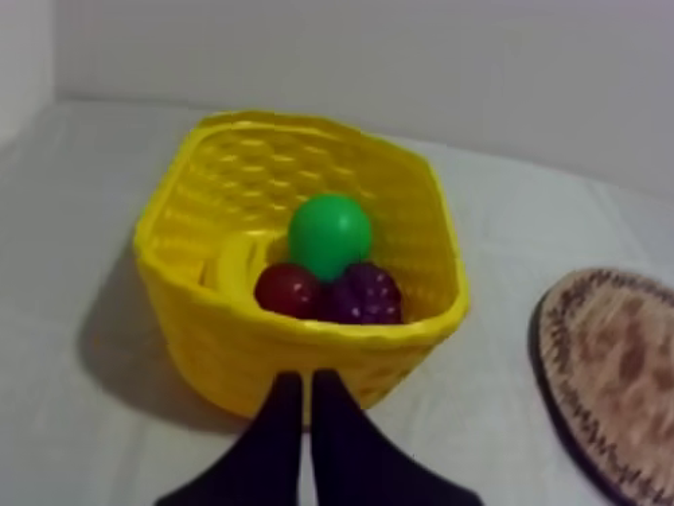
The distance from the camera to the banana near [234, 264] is 386 mm.
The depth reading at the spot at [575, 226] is 550 mm.
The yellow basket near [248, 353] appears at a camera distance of 239 mm.
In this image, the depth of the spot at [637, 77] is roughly 587 mm.
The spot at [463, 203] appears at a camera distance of 550 mm.
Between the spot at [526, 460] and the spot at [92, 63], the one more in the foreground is the spot at [526, 460].
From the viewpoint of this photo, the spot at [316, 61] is 606 mm away.
